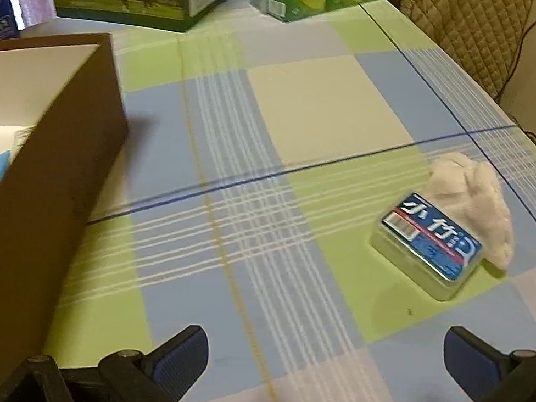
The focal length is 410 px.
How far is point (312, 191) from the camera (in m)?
0.368
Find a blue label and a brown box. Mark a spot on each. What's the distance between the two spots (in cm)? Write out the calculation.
Blue label: pixel (418, 224), depth: about 32.1 cm
Brown box: pixel (18, 304), depth: about 21.3 cm
Gap in the image plane: about 28.4 cm
Depth gap = 32.1 - 21.3 = 10.8 cm
Straight-line distance = sqrt(gap in the image plane^2 + depth gap^2) = sqrt(28.4^2 + 10.8^2) = 30.4 cm
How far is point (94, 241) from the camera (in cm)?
30.7
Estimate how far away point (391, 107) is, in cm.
45.5
